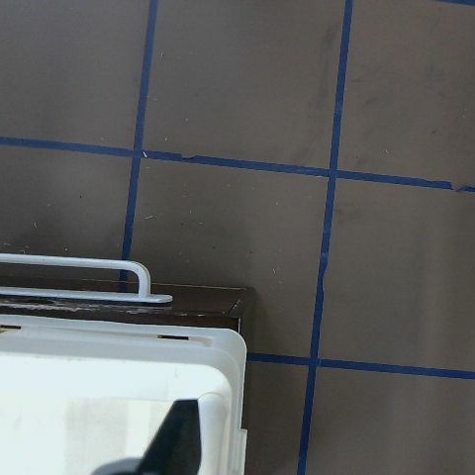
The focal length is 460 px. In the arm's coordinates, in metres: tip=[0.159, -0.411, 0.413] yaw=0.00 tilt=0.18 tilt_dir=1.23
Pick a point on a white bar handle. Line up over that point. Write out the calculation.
White bar handle: at (144, 297)
Where the gripper would land: (296, 306)
Error right in the image ≈ -0.140 m
Error up in the image ≈ 0.025 m
Image right, in the arm's axes = (cos(yaw), sin(yaw)) = (cos(0.00), sin(0.00)) = (1.000, 0.000)
Image up, in the arm's axes = (-sin(yaw), cos(yaw)) = (0.000, 1.000)
Move = error right × image right + error up × image up = -0.140 × (1.000, 0.000) + 0.025 × (0.000, 1.000) = (-0.140, 0.025) m
New position = tip + move = (0.159, -0.411) + (-0.140, 0.025) = (0.019, -0.386) m
Length of the move = √((-0.140)² + 0.025²) = 0.142 m
Lined up before the move (within 0.02 m)? 0.142 ≥ 0.02, so no
